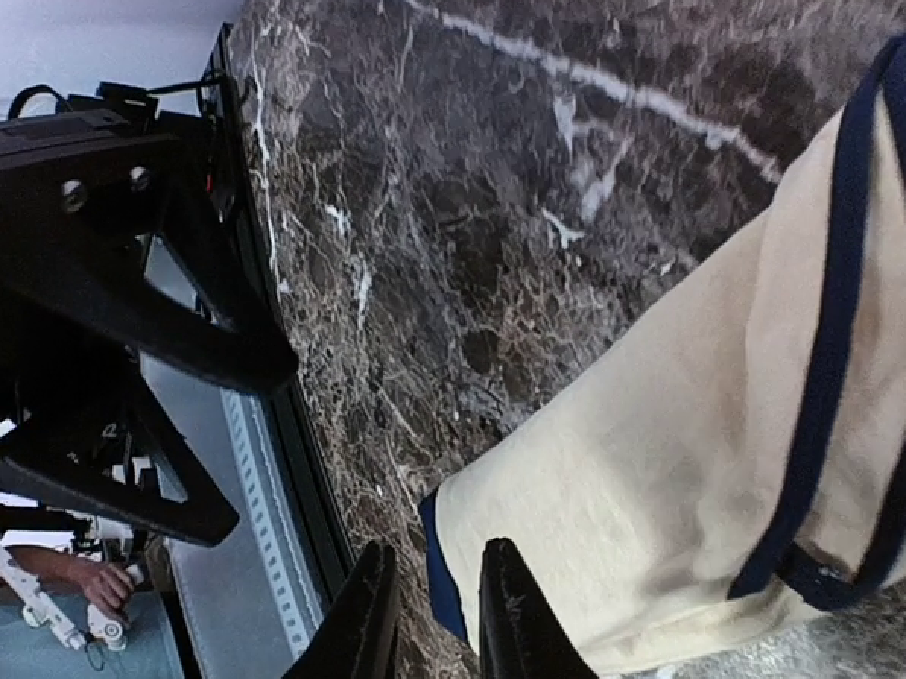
**Question:** the 3d offset from hand to the fabric at [637, 494] in hand frame
**Answer:** Right 4.5 cm; up 0.5 cm; forward 1.9 cm

